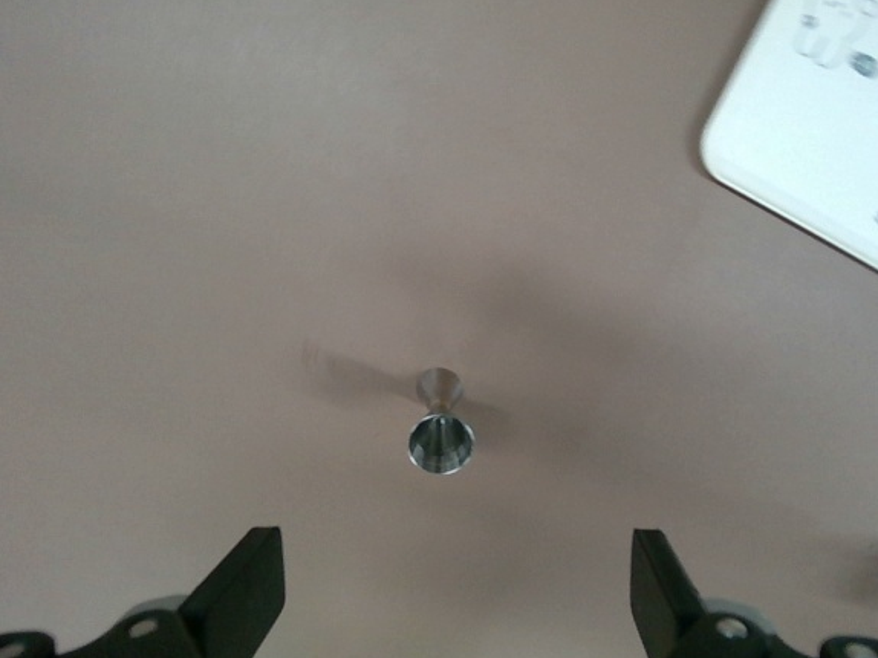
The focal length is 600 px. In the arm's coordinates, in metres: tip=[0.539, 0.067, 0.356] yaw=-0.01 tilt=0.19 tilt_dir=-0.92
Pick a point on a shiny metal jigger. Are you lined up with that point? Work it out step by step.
Shiny metal jigger: pixel (439, 441)
Going straight down, the gripper lands at: (432, 313)
Offset right in the image ≈ 0.001 m
Offset up in the image ≈ -0.079 m
Image right, in the arm's axes = (cos(yaw), sin(yaw)) = (cos(-0.01), sin(-0.01)) = (1.000, -0.010)
Image up, in the arm's axes = (-sin(yaw), cos(yaw)) = (0.010, 1.000)
Move = offset right × image right + offset up × image up = 0.001 × (1.000, -0.010) + (-0.079) × (0.010, 1.000) = (0.000, -0.079) m
Goal = tip + move = (0.539, 0.067) + (0.000, -0.079) = (0.539, -0.012) m
Length of the move = √(0.000² + (-0.079)²) = 0.079 m
Lined up (within 0.02 m)? 0.079 ≥ 0.02, so no
